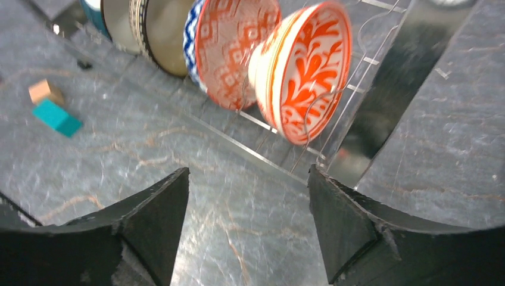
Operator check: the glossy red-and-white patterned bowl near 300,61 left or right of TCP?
right
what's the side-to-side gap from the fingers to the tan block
left: 268 mm
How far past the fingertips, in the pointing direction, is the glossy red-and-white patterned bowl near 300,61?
140 mm
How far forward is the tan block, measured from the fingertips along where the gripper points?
180 mm
